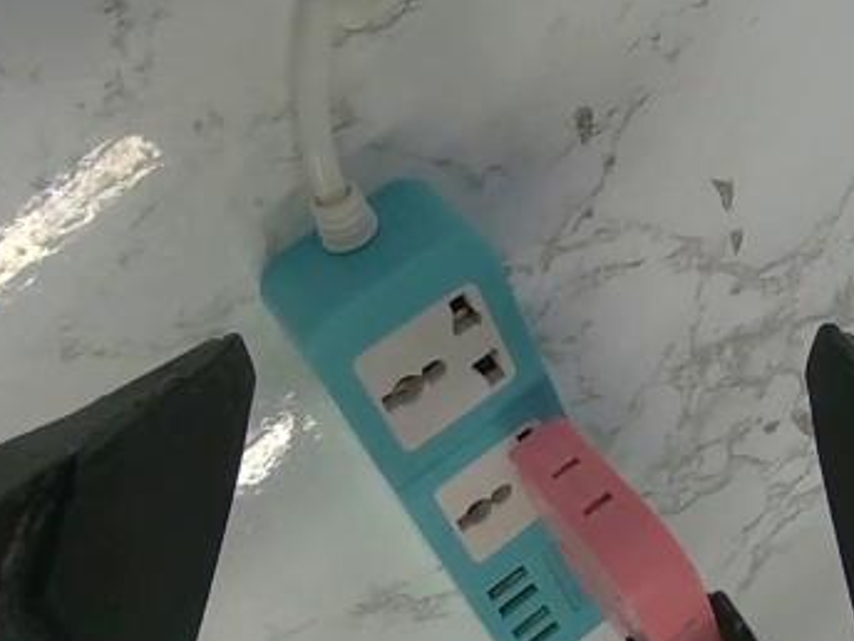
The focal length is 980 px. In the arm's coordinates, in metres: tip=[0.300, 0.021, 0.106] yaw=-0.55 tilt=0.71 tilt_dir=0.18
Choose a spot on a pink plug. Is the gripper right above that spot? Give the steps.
Pink plug: pixel (634, 570)
Where the gripper would land: (322, 189)
Offset right in the picture ≈ 0.034 m
Offset up in the picture ≈ -0.068 m
Picture right, in the arm's axes = (cos(yaw), sin(yaw)) = (cos(-0.55), sin(-0.55)) = (0.853, -0.523)
Picture up, in the arm's axes = (-sin(yaw), cos(yaw)) = (0.523, 0.853)
Move = offset right × picture right + offset up × picture up = 0.034 × (0.853, -0.523) + (-0.068) × (0.523, 0.853) = (-0.007, -0.076) m
New position = tip + move = (0.300, 0.021) + (-0.007, -0.076) = (0.293, -0.055) m
Length of the move = √((-0.007)² + (-0.076)²) = 0.076 m
Lined up (within 0.02 m)? 0.076 ≥ 0.02, so no
